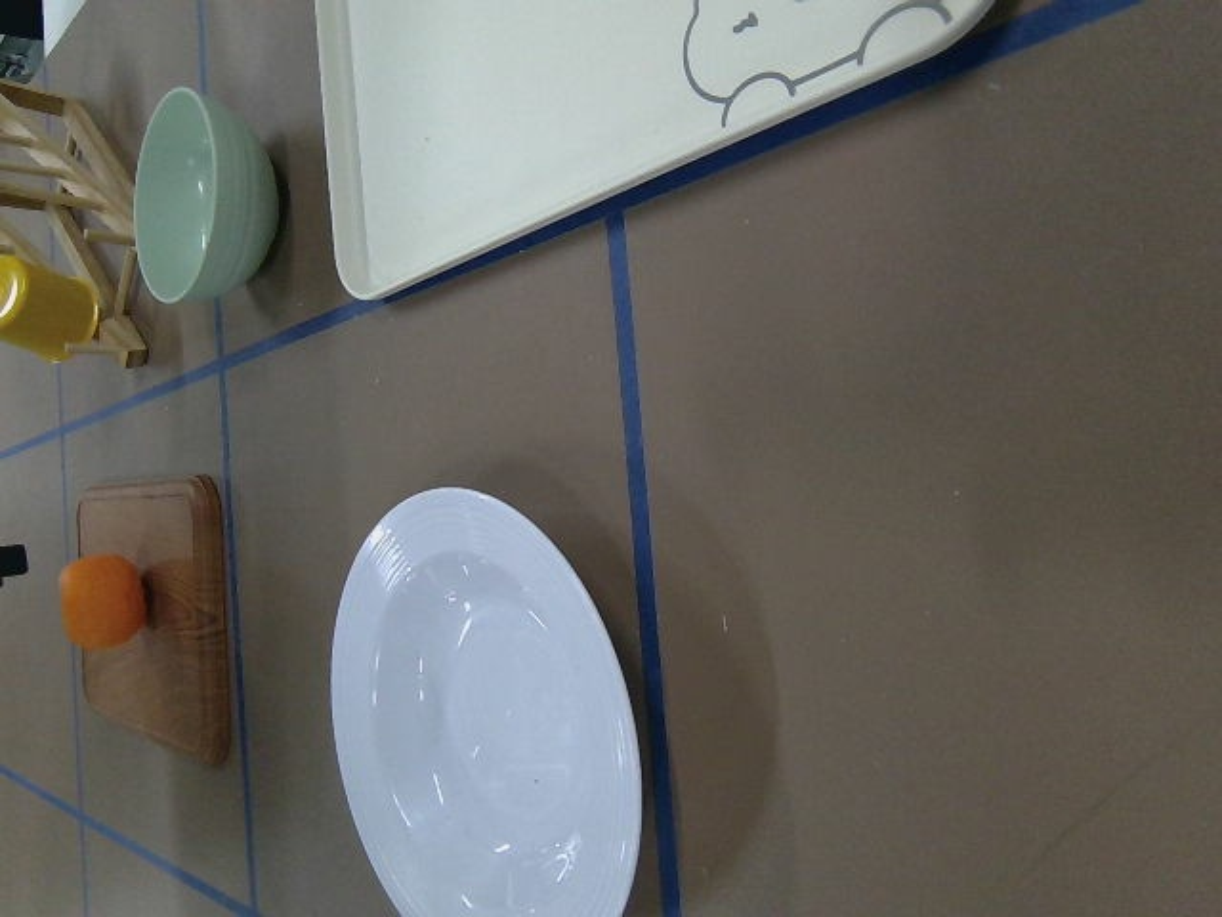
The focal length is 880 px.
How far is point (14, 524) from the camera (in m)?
1.061
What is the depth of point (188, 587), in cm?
66.2
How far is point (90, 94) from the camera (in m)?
0.844
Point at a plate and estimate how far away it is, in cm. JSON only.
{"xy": [482, 715], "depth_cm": 42.8}
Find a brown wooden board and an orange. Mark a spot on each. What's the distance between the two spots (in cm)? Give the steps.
Brown wooden board: pixel (163, 682), depth: about 70.2 cm
Orange: pixel (104, 610), depth: about 69.3 cm
Difference across the image: about 7.3 cm
Depth difference = 70.2 - 69.3 = 0.9 cm
Distance = sqrt(difference across the image^2 + depth difference^2) = sqrt(7.3^2 + 0.9^2) = 7.4 cm
